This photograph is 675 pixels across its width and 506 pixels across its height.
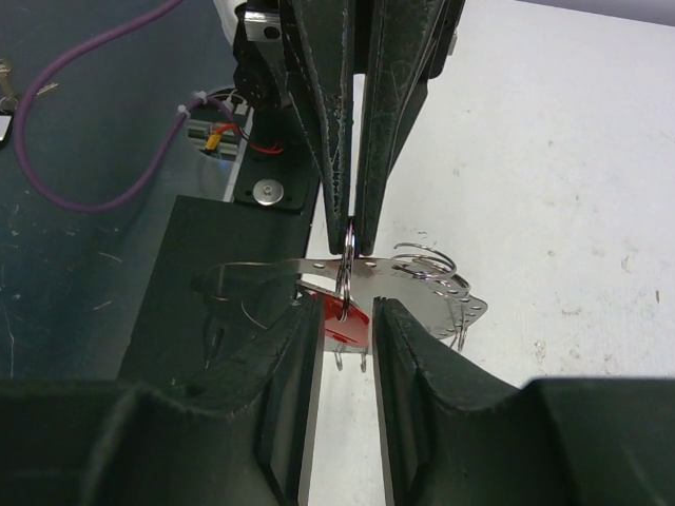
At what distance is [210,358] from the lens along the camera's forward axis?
394mm

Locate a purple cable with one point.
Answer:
[91, 207]

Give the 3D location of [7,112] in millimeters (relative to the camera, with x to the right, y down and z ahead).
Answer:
(-341, -146, 484)

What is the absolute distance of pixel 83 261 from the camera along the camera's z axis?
42.6 centimetres

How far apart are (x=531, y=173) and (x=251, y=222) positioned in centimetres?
29.9

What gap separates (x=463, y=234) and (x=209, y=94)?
0.313 m

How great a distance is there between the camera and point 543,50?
558 millimetres

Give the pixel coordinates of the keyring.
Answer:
(345, 276)

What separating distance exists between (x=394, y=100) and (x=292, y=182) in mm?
340

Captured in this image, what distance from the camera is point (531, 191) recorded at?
0.475 metres

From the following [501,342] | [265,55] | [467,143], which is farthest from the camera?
[467,143]

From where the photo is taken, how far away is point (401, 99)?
0.125m

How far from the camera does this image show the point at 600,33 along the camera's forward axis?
0.575 metres

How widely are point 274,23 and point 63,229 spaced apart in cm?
36.2

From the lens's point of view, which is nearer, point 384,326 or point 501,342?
point 384,326

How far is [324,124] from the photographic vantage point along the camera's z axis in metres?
0.129

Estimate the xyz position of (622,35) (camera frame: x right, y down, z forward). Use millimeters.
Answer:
(372, -284, 574)

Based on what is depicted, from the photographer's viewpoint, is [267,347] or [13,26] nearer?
[267,347]

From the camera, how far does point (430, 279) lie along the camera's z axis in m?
0.157
